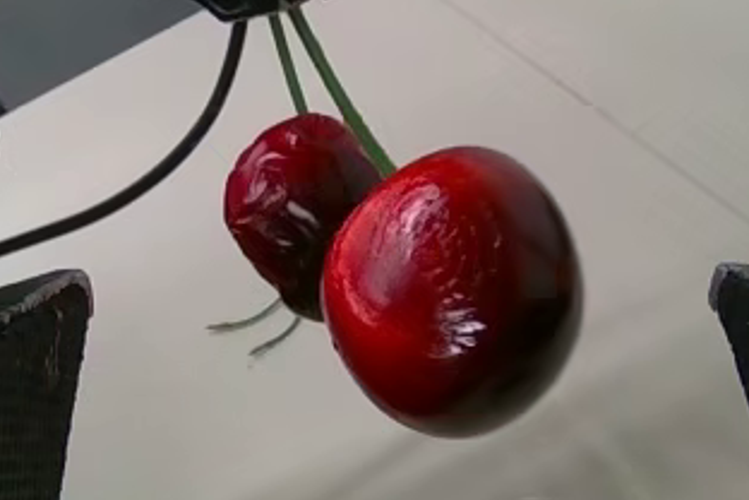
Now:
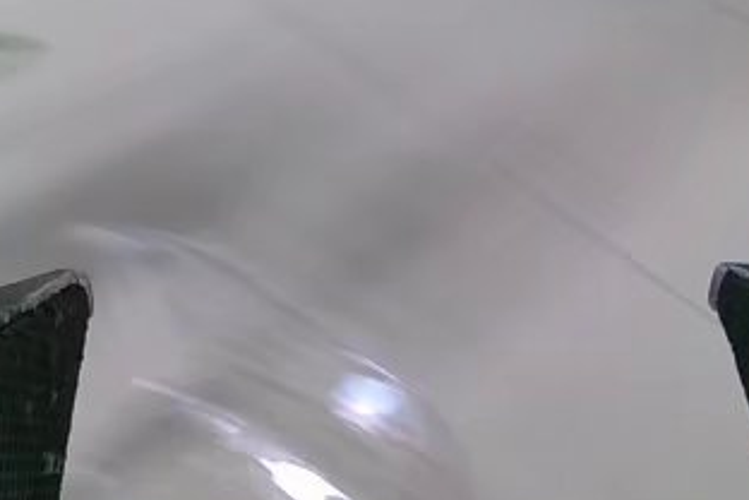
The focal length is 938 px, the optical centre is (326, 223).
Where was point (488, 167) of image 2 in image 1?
out of view
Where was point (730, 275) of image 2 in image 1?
on the gripper
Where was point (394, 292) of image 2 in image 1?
out of view
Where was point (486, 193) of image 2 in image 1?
out of view
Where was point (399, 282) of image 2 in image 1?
out of view
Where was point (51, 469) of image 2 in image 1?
on the gripper
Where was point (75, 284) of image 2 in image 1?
on the gripper
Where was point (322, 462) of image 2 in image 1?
out of view
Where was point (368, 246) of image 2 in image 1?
out of view
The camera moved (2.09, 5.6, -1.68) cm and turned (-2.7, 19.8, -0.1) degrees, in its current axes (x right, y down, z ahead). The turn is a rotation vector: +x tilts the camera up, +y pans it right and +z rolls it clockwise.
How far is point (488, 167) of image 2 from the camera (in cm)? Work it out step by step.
Match in image 1: out of view, so can't triangulate
Estimated depth ≈ 40.8 cm
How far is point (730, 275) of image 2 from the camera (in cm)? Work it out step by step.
Match in image 1: it moves with the camera, so can't triangulate
Estimated depth ≈ 10.1 cm
